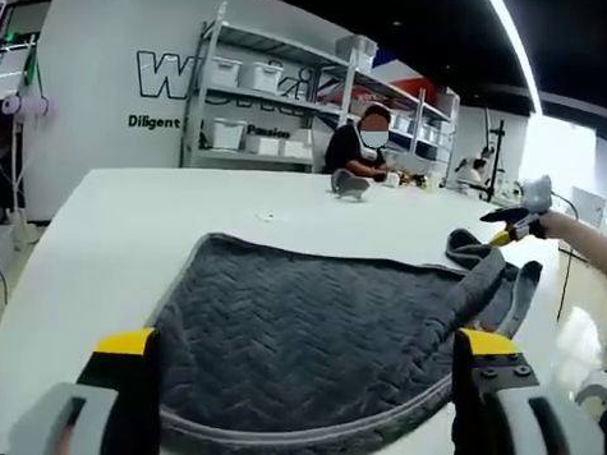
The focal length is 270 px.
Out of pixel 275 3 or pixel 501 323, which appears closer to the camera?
pixel 501 323

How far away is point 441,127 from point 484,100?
5.353 feet

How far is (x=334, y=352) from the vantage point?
9.00 inches

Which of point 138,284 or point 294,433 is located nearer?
point 294,433

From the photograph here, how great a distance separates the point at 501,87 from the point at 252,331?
5920 millimetres

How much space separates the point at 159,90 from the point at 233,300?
2562 mm

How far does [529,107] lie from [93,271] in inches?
271.52

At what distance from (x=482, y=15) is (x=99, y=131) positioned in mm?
4279

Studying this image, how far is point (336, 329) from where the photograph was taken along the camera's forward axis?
0.262m

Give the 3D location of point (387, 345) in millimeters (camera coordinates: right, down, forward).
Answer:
(81, 117, 237)

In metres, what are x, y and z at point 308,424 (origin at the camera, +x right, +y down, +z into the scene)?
(0.002, 0.135, 0.147)

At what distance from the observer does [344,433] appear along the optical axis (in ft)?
0.439

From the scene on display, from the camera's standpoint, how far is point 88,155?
1815mm

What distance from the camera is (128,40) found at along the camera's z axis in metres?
1.602

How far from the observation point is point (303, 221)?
23.82 inches

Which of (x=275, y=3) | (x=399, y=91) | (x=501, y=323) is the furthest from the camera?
(x=399, y=91)

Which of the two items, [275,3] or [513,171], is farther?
[513,171]

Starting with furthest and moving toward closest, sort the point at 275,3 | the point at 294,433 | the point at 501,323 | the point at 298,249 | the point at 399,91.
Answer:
the point at 399,91, the point at 275,3, the point at 298,249, the point at 501,323, the point at 294,433

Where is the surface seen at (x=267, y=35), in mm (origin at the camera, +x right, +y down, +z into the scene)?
(-336, -1662, 1896)

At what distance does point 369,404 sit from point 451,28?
3.982m

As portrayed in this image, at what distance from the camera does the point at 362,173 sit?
1.572m

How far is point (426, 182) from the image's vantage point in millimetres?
1583

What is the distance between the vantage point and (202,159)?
8.110 feet
